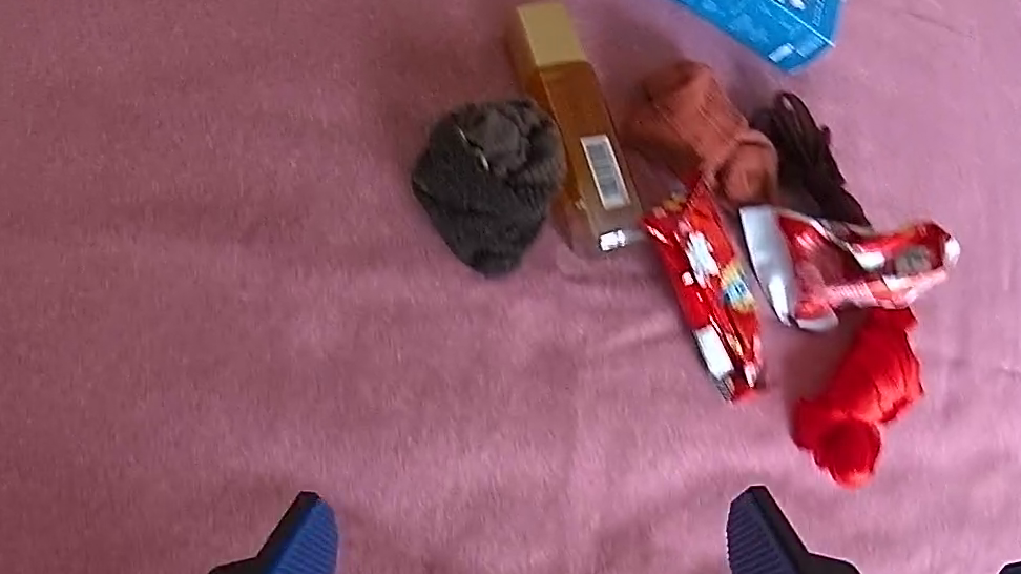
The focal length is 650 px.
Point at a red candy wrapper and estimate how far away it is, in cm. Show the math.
Position in the image: (713, 288)
Opposite edges: (671, 197), (756, 389)
Apparent span = √((756 - 671)² + (389 - 197)²) = 210 px
Physical span ≈ 9.4 cm
Depth = focal length · physical span / apparent span = 650 · 9.4 / 210 = 29.1 cm
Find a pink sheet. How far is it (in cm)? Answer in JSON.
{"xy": [57, 157], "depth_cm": 22.4}
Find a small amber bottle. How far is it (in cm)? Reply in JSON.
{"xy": [578, 148], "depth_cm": 26.4}
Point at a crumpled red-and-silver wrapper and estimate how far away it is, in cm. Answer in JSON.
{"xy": [845, 262], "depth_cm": 27.1}
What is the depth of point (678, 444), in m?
0.290
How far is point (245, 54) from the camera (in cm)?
25.4
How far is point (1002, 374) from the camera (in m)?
0.370
